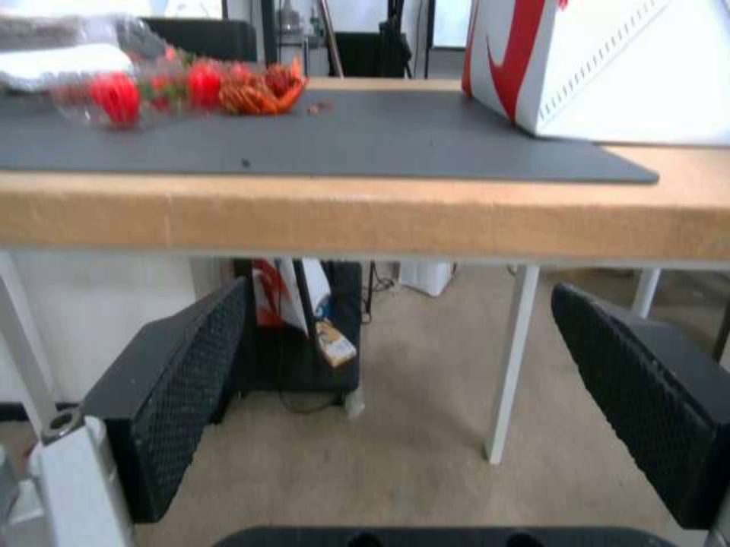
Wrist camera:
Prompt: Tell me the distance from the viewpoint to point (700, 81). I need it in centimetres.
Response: About 26.5cm from the camera.

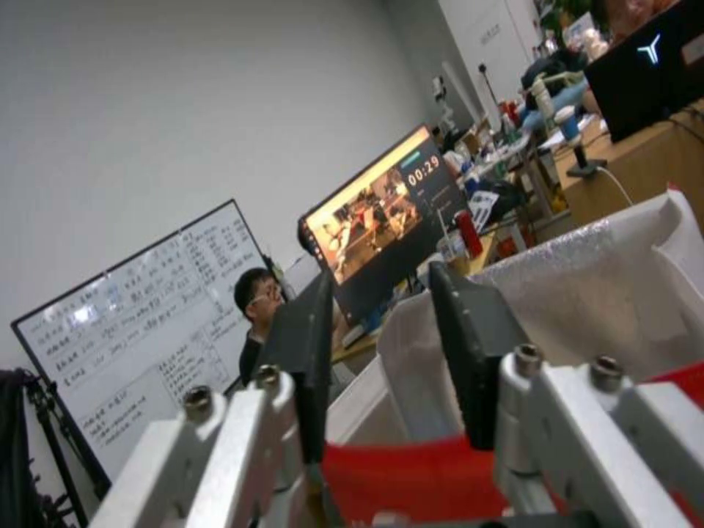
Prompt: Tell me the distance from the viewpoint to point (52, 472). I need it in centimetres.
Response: About 177.3cm from the camera.

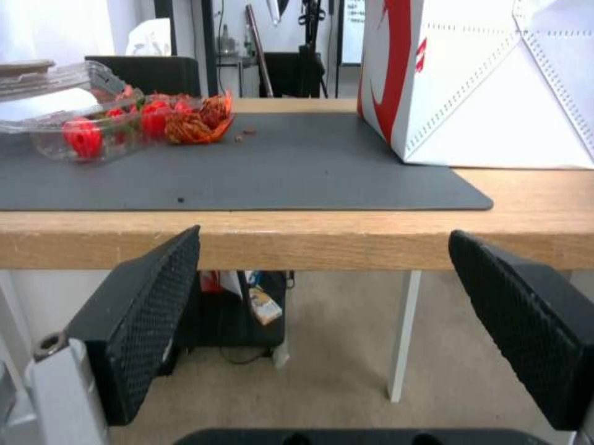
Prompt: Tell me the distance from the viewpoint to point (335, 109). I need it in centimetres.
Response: About 61.6cm from the camera.

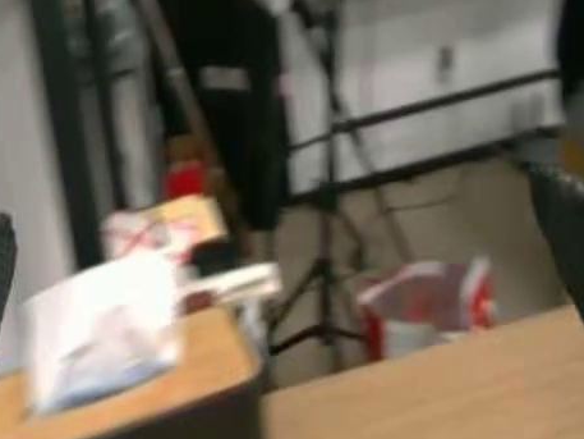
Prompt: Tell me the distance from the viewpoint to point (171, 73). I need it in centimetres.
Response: About 239.7cm from the camera.

